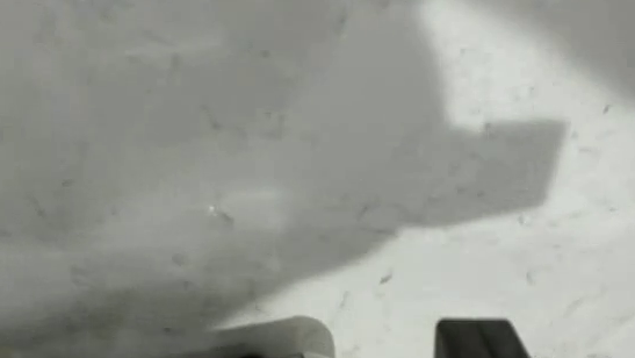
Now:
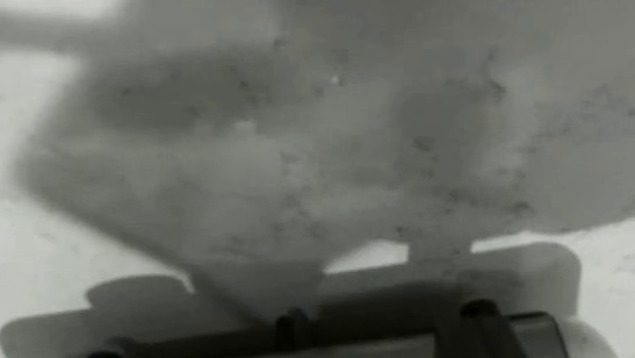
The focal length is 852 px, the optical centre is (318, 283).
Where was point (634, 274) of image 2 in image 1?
[357, 340]
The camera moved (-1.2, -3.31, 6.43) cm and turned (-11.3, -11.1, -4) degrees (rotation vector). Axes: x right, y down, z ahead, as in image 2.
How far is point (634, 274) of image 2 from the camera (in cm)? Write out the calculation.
Match in image 1: (357, 340)
Lens distortion: small
With the camera's turn undone = (357, 340) rotated by (11.3, 11.1, 4) degrees = (529, 179)
Parallax in x = 529 - 634 = -105 px
Pixels from centre = 529 - 318 = 211 px
Depth = (focal length * move right - pixels from centre * move ahead) / parallax = (852 * (-1.2) - 211 * 6.43) / (-105) = (-1022.4 - 1356.73) / (-105) = -2379.13 / (-105) = 22.7 cm
